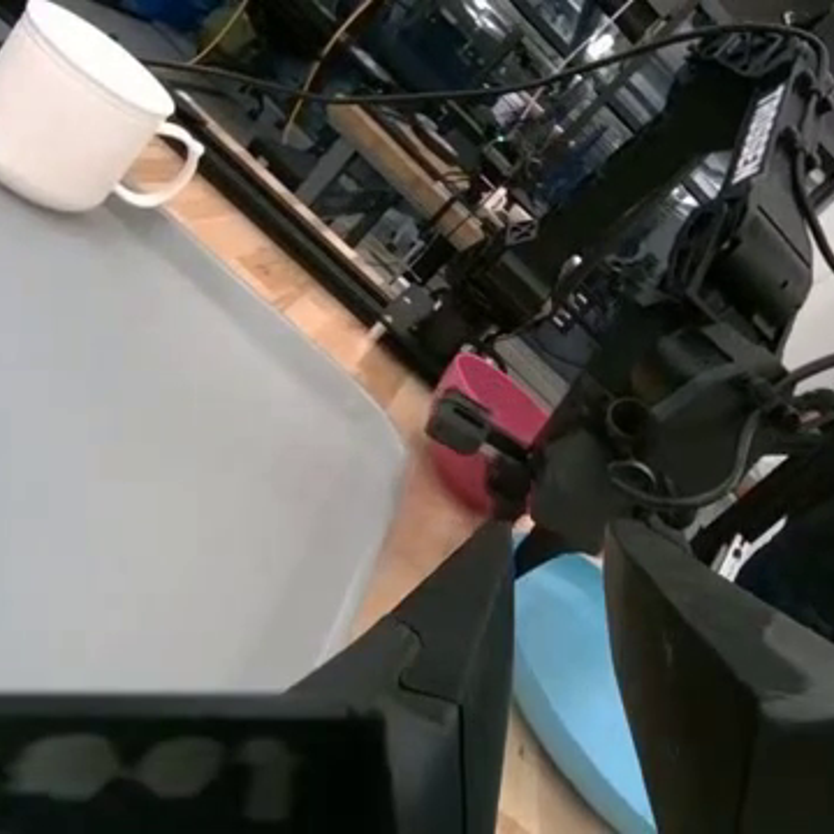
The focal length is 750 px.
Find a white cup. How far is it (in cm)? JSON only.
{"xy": [68, 107], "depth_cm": 42.1}
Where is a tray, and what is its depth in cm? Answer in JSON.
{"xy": [79, 466], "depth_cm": 34.4}
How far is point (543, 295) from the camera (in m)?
0.69
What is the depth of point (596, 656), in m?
0.51
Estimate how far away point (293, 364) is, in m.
0.55
